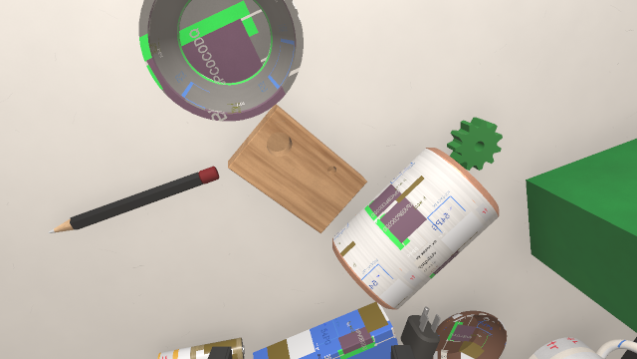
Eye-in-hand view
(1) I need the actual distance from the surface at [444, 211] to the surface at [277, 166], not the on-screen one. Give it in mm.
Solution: 122 millimetres
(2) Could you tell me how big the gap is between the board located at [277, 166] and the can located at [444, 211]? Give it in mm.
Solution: 9 millimetres
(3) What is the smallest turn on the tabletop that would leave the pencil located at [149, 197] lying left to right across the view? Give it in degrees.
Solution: 17 degrees
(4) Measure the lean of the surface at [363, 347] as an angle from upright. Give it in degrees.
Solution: 89 degrees
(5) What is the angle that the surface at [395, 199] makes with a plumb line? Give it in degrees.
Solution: 15 degrees
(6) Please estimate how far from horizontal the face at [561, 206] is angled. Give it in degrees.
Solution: 90 degrees
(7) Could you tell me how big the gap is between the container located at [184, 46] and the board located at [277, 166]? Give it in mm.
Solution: 22 millimetres
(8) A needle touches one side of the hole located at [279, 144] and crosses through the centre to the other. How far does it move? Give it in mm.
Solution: 18 millimetres
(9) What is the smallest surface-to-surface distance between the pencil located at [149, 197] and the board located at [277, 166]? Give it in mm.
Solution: 10 millimetres
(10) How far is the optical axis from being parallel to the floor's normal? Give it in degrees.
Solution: 24 degrees
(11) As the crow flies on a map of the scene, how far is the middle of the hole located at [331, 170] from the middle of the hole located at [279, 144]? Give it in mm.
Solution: 45 millimetres
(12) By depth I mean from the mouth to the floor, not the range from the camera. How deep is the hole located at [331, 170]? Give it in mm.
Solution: 9 millimetres
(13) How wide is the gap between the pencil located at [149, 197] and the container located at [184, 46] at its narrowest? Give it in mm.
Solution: 58 millimetres
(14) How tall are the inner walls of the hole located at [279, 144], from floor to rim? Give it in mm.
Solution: 13 millimetres
